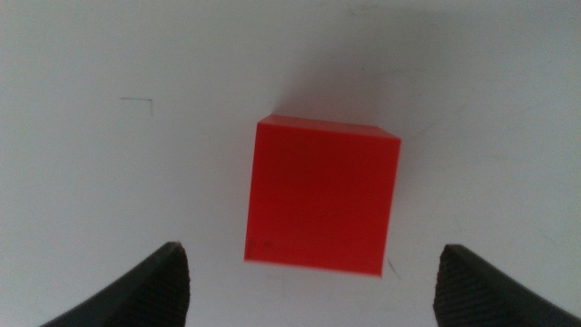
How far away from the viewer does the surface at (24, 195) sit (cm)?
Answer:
19.2 cm.
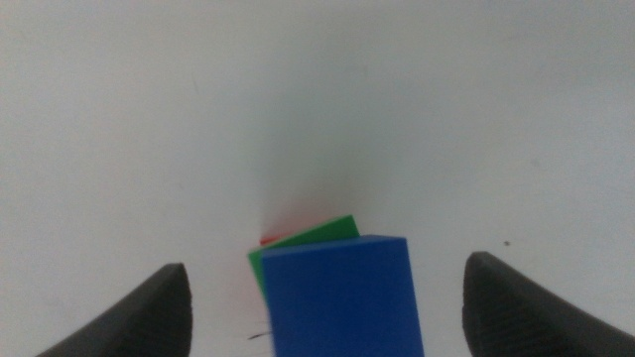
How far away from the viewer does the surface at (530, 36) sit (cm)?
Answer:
32.2 cm.
